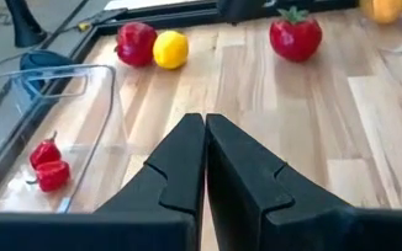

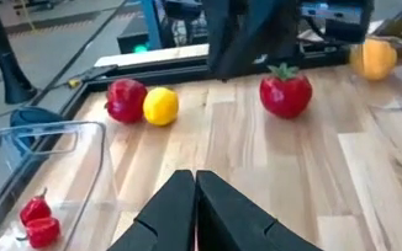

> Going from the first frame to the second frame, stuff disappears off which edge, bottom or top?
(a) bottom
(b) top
(a)
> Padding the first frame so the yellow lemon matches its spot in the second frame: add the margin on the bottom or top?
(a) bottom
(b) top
(b)
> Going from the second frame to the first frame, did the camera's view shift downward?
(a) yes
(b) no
(a)
